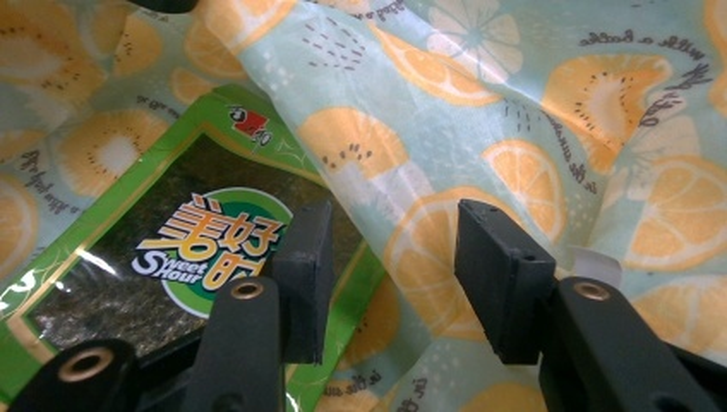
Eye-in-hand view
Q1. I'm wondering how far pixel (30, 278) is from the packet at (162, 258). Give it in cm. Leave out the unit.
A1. 3.9

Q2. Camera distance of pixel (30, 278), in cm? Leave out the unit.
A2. 11.9

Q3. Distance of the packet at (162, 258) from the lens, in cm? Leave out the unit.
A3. 13.0

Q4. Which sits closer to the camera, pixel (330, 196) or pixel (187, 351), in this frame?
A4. pixel (187, 351)

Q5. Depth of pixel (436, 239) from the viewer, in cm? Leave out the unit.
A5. 9.6

